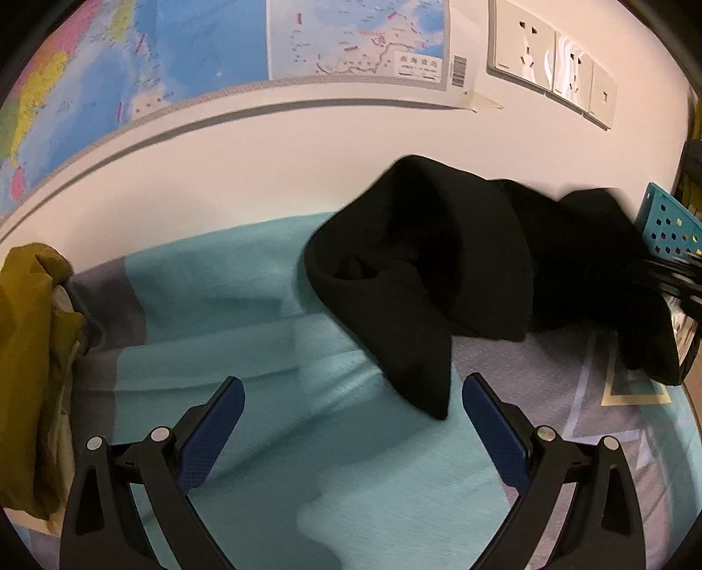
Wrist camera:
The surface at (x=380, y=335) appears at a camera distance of 17.6 cm.
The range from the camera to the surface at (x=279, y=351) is 18.6 cm.
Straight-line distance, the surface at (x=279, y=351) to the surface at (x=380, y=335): 7.2 cm.
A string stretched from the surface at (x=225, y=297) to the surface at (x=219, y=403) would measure 14.4 cm.
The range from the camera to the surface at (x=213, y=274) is 20.5 cm.
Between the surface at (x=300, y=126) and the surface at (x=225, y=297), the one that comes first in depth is the surface at (x=300, y=126).
